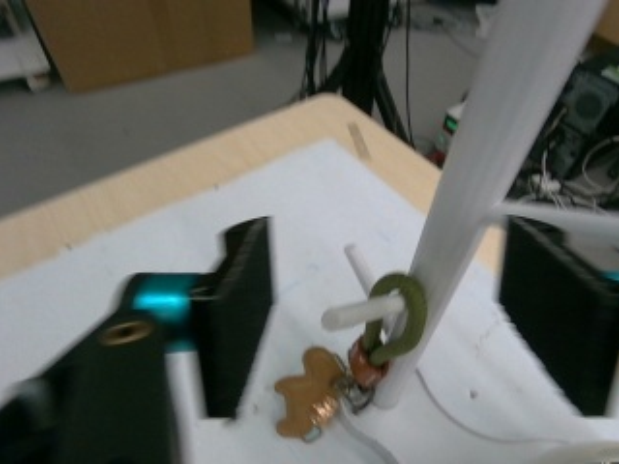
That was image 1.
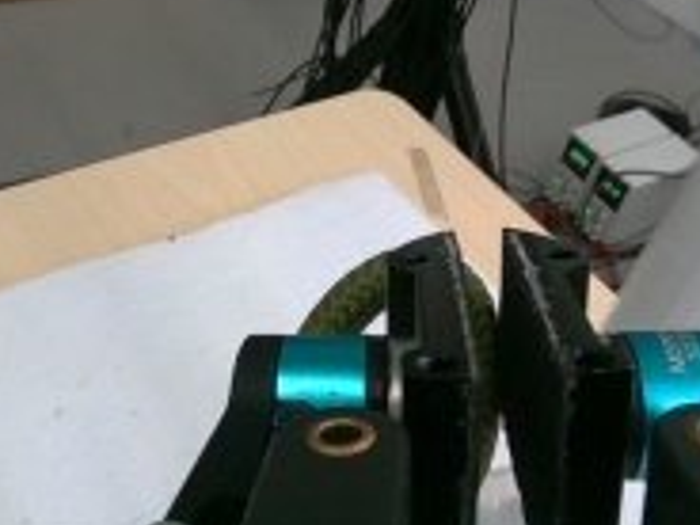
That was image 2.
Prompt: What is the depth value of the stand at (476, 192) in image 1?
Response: Approx. 11.5 centimetres.

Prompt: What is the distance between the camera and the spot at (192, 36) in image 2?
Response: Approx. 177.9 centimetres.

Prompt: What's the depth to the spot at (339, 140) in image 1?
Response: Approx. 48.0 centimetres.

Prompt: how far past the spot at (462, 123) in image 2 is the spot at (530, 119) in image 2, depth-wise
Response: Approx. 39.4 centimetres.

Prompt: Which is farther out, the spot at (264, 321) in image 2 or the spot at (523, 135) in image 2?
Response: The spot at (523, 135) in image 2.

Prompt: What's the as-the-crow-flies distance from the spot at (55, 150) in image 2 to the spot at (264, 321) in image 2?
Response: Approx. 117.5 centimetres.

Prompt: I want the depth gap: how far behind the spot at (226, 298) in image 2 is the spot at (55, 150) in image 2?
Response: Approx. 104.9 centimetres.

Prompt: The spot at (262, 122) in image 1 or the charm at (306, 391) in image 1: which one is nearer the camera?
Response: The charm at (306, 391) in image 1.

